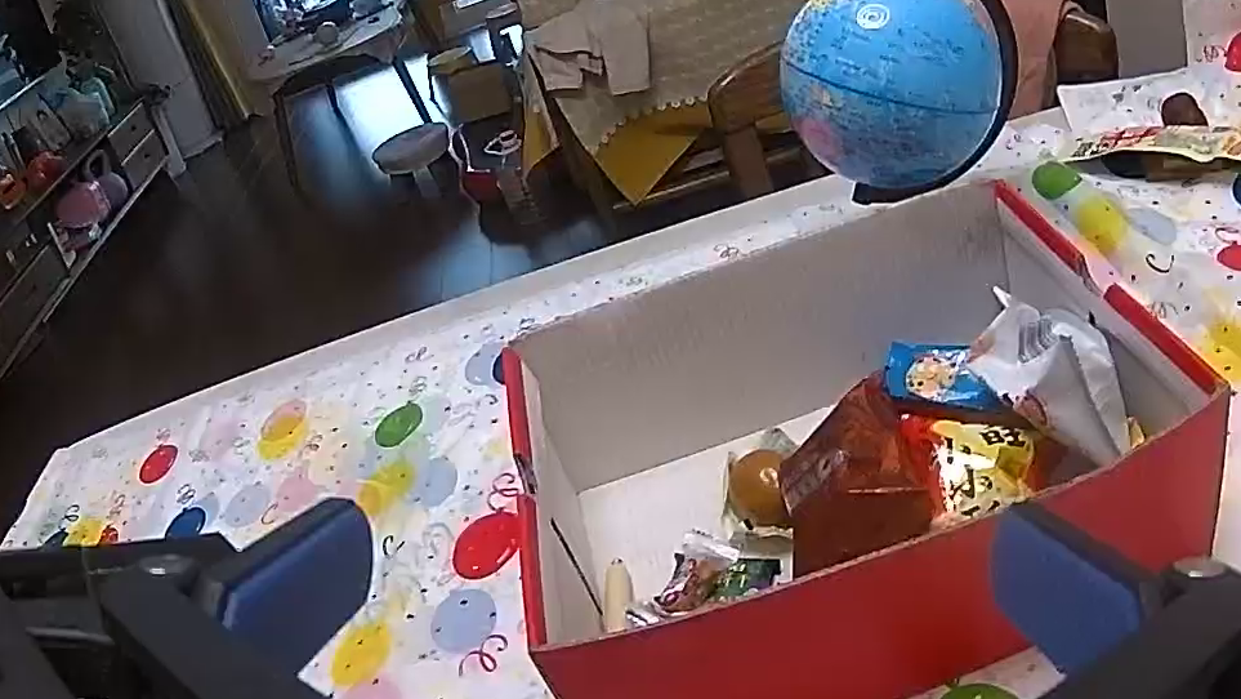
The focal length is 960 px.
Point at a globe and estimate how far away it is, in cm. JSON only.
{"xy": [888, 72], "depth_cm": 51.9}
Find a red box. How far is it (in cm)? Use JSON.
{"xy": [630, 399], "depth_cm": 52.0}
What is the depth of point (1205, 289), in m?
0.508
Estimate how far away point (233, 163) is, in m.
4.086
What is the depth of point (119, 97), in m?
4.046
